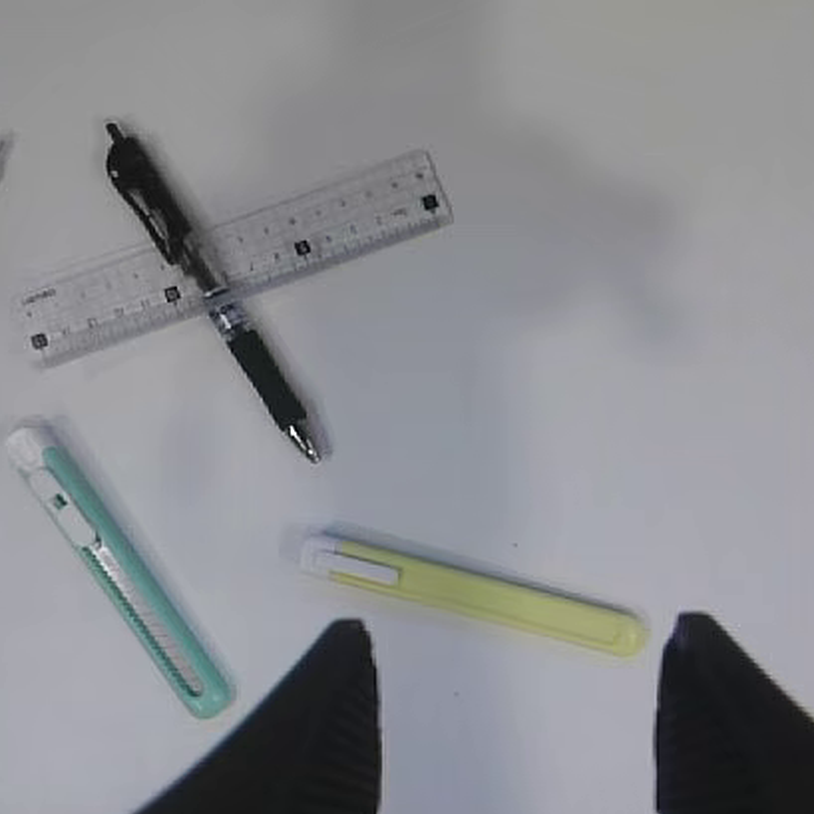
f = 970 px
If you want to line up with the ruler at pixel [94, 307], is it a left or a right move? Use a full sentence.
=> The side of the gripper that the ruler at pixel [94, 307] is on is the left.
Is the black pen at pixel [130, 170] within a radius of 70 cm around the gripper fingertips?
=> Yes
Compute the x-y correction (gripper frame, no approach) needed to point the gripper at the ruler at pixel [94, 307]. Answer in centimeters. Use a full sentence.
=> In the gripper frame, pointing the fingers straight at the ruler at pixel [94, 307] calls for a shift of 14.7 cm to the left and 3.1 cm down.
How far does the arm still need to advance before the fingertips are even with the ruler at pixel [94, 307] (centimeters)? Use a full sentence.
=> Measured along the approach axis, the fingertips are short of the ruler at pixel [94, 307] by 24.9 cm.
